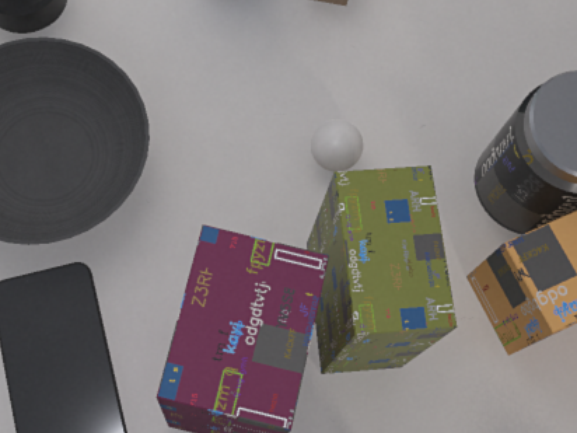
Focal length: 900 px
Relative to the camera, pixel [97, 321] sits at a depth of 25.2 in.
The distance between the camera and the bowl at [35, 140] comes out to 26.8 in.
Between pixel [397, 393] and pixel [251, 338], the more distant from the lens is pixel [397, 393].
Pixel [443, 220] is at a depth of 27.4 in.
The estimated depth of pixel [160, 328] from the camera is 25.6 in.
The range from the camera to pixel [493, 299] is 25.6 in.
